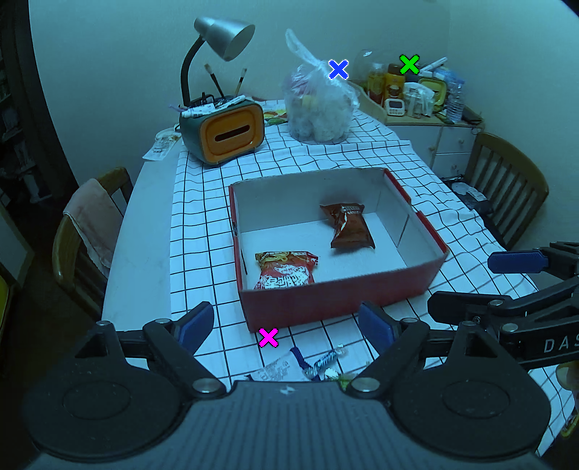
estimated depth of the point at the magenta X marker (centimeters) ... 36
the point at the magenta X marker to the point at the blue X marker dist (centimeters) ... 104
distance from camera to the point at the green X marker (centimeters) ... 96
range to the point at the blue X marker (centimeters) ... 94
